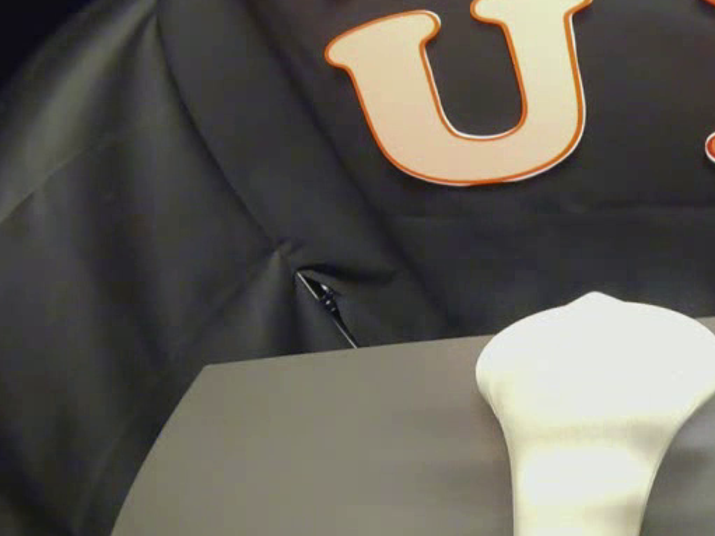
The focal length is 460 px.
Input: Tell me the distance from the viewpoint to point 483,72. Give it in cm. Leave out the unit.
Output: 55
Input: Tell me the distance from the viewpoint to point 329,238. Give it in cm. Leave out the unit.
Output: 83
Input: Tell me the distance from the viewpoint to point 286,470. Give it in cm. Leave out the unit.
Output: 24
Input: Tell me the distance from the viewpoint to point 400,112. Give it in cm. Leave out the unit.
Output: 65
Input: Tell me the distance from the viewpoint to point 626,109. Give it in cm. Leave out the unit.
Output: 47
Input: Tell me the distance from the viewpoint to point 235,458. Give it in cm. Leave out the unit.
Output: 27
